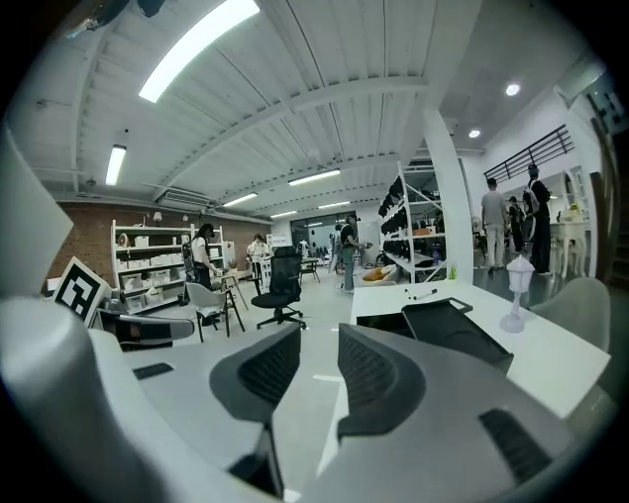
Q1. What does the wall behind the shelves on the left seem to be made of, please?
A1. Brown brick

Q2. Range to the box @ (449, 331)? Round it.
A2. In this image, the depth of the box @ (449, 331) is roughly 0.2 m.

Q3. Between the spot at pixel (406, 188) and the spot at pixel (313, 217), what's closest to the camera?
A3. For the spot at pixel (406, 188) versus the spot at pixel (313, 217), closer to the camera is the spot at pixel (406, 188).

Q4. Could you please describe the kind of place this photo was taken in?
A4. It is a large indoor workspace with desks, chairs, shelving and several people.

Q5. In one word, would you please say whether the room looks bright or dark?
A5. Bright

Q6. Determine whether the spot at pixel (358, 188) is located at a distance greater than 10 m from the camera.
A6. no

